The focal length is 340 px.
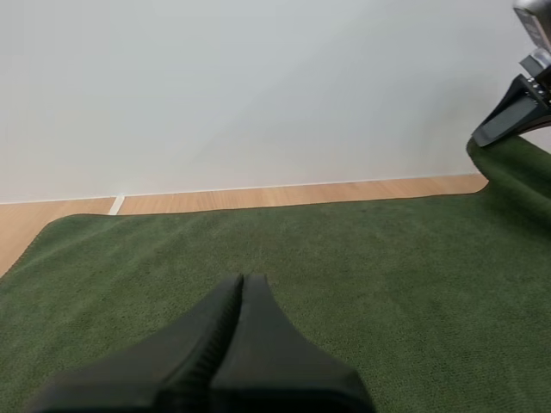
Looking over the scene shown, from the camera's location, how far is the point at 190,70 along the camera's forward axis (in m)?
0.399

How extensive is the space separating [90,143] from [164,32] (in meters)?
0.173

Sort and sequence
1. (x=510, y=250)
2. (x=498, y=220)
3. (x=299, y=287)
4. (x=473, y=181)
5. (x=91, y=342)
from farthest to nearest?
(x=473, y=181) > (x=498, y=220) > (x=510, y=250) > (x=299, y=287) > (x=91, y=342)

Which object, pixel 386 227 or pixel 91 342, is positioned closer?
pixel 91 342

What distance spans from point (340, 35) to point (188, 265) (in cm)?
31.8

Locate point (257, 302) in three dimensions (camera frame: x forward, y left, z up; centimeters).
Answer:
(9.5, 0.7, -2.8)

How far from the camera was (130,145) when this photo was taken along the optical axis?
1.441 feet

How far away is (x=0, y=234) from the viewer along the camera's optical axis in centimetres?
39.2

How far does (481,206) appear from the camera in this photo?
0.440 metres

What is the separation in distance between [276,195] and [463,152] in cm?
29.6

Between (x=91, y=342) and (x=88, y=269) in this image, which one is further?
(x=88, y=269)

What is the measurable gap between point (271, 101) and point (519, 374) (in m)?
0.370

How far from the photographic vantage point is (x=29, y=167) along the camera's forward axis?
0.438 metres

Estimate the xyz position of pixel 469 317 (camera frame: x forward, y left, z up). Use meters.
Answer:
(0.282, -0.160, -0.097)

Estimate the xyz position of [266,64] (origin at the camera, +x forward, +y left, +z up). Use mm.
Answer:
(407, 18, 170)

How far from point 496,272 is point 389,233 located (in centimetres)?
11.1

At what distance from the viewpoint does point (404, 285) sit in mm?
316

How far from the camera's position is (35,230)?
40.2 centimetres

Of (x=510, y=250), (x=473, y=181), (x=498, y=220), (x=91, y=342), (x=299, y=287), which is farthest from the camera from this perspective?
(x=473, y=181)

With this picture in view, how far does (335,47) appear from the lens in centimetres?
40.7

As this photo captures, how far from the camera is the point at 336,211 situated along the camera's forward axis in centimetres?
43.2

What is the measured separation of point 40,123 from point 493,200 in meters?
0.598

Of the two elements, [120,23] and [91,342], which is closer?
[91,342]
